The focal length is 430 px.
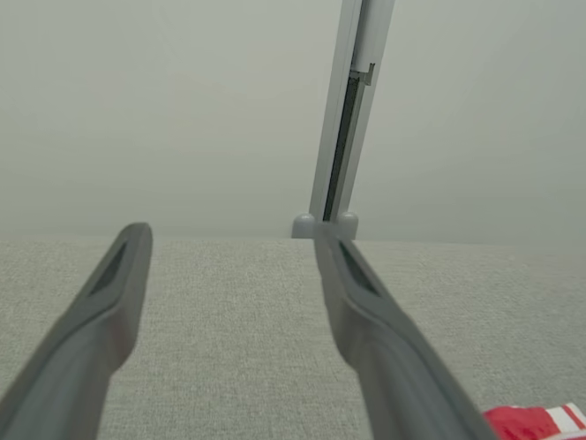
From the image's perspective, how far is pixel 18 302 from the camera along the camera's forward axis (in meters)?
0.294

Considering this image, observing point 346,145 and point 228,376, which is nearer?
point 228,376

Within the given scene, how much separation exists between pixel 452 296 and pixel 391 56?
452mm

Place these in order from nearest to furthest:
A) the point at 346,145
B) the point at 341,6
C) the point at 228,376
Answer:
1. the point at 228,376
2. the point at 341,6
3. the point at 346,145

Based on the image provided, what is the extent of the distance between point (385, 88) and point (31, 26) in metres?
0.535

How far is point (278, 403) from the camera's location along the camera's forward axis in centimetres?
24.6

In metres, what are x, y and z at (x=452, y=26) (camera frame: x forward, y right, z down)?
(0.685, 0.247, -0.302)

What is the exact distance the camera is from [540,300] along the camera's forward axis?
15.05 inches

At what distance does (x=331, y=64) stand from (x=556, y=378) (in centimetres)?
51.3

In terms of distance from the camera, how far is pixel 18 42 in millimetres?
543

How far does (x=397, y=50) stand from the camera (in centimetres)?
68.6

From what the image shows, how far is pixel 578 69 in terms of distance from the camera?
76.1 centimetres

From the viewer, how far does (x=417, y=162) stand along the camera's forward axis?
0.784 meters

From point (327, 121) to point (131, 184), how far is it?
13.20 inches

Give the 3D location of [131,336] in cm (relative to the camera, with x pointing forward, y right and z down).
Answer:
(8.1, -3.1, 2.3)

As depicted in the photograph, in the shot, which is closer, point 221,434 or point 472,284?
point 221,434

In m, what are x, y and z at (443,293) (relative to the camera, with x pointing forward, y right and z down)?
(0.375, 0.124, 0.062)

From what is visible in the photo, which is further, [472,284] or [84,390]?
[472,284]

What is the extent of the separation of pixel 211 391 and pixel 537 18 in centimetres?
75.9

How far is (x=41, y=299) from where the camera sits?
0.979 feet

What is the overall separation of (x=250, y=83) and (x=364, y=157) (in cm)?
24.2

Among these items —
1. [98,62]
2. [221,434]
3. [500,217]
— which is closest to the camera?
[221,434]

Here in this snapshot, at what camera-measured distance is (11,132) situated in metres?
0.592
